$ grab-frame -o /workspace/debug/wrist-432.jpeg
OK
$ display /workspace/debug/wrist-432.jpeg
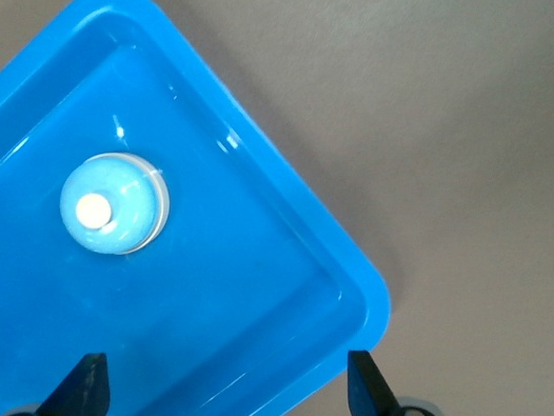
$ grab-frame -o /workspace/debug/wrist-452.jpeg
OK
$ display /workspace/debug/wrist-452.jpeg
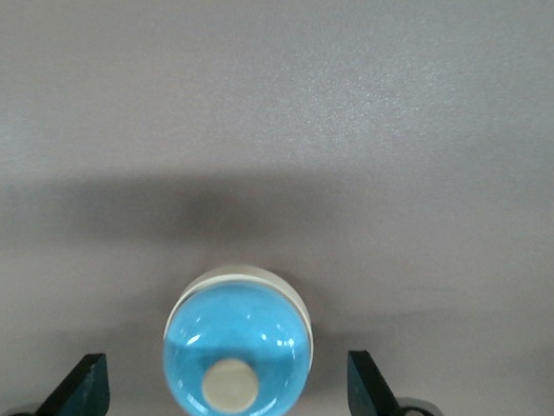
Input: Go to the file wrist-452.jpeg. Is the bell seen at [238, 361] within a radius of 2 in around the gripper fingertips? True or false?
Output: True
